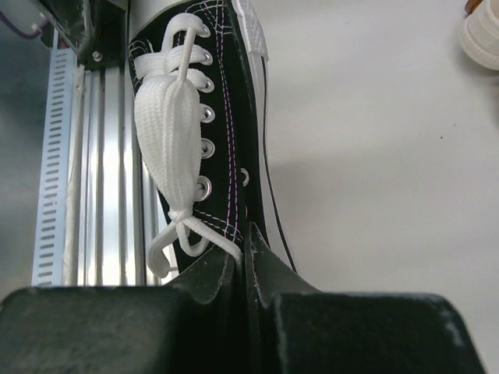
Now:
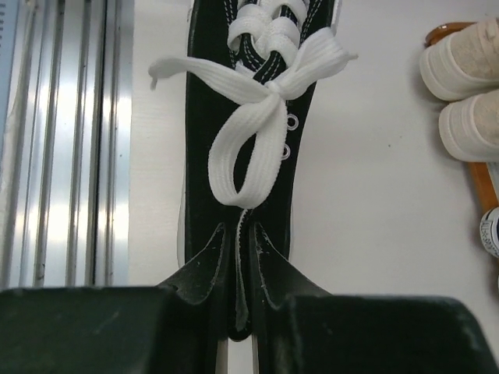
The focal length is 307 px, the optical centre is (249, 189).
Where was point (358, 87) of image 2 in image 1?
[389, 83]
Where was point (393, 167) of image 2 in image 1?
[450, 161]
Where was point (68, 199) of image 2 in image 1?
[117, 247]
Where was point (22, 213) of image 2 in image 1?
[82, 264]
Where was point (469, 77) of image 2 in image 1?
out of view
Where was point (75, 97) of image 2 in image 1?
[117, 156]
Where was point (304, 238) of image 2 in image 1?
[352, 258]
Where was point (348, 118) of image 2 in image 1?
[383, 119]
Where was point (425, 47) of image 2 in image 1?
[465, 18]
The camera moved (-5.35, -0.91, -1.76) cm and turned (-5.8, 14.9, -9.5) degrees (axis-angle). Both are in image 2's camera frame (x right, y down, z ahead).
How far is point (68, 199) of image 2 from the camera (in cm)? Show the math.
Same point in image 1: (117, 247)
Lens distortion: small
Corrected for the turn = (117, 247) rotated by (5.8, -14.9, 9.5) degrees = (3, 189)
Parallax in x = 3 − 68 = -65 px
Pixels from centre = 3 − 249 = -246 px
Depth = (focal length × move right − pixels from centre × move ahead) / parallax = (307 × (-5.35) − (-246) × (-1.76)) / (-65) = (-1642.45 − 432.96) / (-65) = -2075.41 / (-65) = 31.9 cm
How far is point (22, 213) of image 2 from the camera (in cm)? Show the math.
Same point in image 1: (82, 264)
Lens distortion: small
Corrected for the turn = (82, 264) rotated by (5.8, -14.9, 9.5) degrees = (-48, 203)
Parallax in x = -48 − 22 = -70 px
Pixels from centre = -48 − 249 = -297 px
Depth = (focal length × move right − pixels from centre × move ahead) / parallax = (307 × (-5.35) − (-297) × (-1.76)) / (-70) = (-1642.45 − 522.72) / (-70) = -2165.17 / (-70) = 30.9 cm
